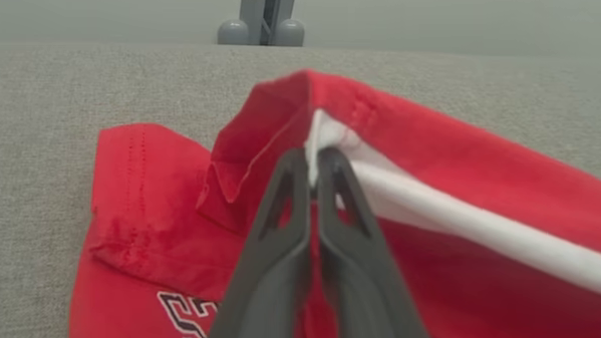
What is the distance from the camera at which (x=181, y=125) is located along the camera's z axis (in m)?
0.262

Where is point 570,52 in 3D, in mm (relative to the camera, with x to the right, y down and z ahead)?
(436, -188, 760)

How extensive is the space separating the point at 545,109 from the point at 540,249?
0.245m

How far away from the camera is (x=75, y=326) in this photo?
158 mm

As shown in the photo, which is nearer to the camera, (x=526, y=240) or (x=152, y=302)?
(x=526, y=240)

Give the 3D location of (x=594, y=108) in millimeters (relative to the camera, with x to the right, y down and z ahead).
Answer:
(219, -45, 353)

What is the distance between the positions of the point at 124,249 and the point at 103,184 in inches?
1.11

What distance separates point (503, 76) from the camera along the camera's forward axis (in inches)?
14.87

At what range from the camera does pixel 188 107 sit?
279 mm

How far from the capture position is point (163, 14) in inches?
23.45

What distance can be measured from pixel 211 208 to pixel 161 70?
0.516 feet

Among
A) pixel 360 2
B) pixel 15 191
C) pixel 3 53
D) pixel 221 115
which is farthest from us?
pixel 360 2

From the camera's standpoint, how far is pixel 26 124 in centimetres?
24.7

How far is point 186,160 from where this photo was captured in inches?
7.87

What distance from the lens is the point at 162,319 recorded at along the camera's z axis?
0.533 ft

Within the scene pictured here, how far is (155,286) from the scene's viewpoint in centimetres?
17.1

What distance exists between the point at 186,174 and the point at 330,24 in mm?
515

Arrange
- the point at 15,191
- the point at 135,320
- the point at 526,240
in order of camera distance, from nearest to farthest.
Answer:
the point at 526,240 → the point at 135,320 → the point at 15,191

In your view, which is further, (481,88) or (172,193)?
(481,88)

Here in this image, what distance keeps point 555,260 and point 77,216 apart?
179 millimetres

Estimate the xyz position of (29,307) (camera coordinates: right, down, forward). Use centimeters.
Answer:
(-9.4, 4.8, 17.8)

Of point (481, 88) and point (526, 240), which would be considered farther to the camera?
point (481, 88)

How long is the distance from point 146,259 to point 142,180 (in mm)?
32
